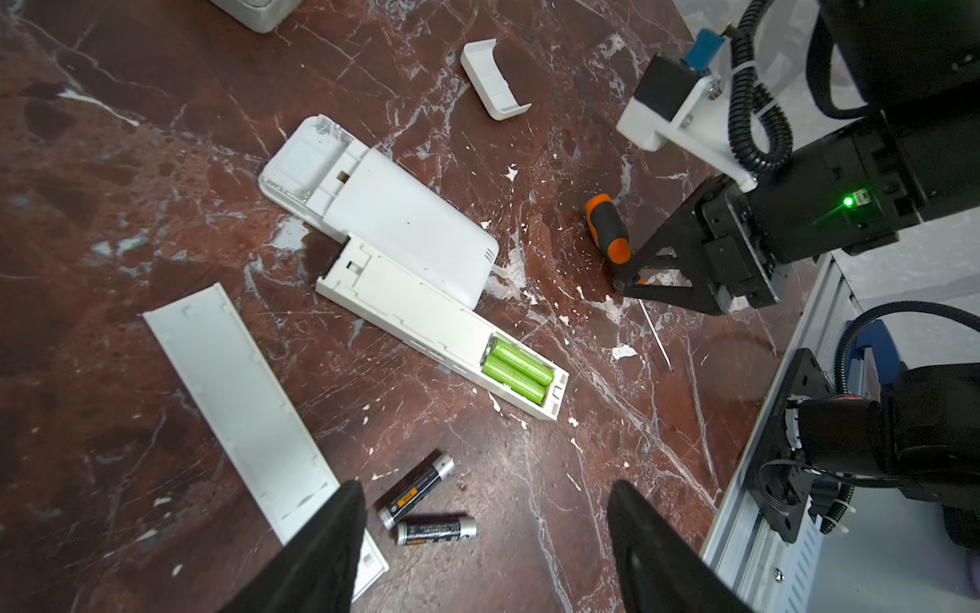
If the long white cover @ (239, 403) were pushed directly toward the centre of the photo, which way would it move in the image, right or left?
right
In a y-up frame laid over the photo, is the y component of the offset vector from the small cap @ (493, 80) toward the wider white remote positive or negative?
negative
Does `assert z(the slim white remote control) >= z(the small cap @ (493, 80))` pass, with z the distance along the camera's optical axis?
no
